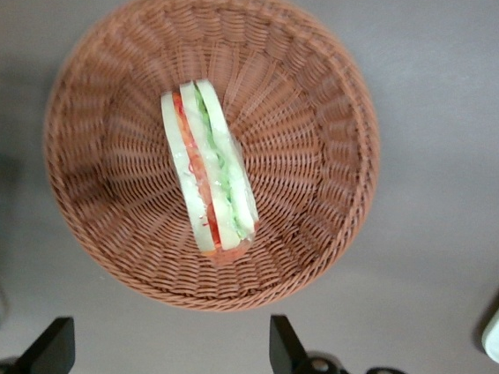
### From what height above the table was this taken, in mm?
341

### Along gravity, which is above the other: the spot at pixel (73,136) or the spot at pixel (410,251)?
spot at pixel (73,136)

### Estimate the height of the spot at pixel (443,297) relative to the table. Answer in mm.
0

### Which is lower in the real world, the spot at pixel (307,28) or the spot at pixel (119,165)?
spot at pixel (119,165)

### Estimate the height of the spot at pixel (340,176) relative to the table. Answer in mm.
30

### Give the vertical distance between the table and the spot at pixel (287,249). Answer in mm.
28

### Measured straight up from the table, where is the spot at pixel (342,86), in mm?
46

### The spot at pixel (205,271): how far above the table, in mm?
29

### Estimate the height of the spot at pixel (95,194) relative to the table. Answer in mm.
29

